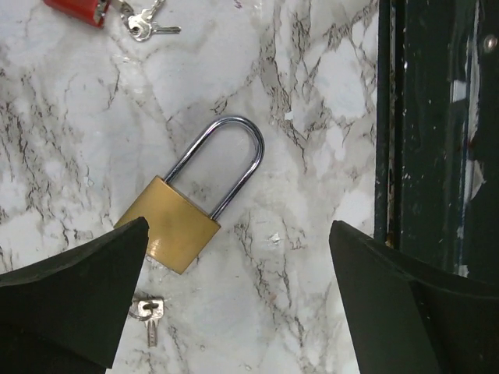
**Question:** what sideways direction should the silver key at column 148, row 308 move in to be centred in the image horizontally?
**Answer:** Right

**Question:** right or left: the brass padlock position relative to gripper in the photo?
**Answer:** Left

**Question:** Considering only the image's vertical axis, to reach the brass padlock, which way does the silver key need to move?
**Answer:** Up

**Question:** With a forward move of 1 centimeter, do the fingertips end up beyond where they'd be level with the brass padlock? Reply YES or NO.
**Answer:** NO

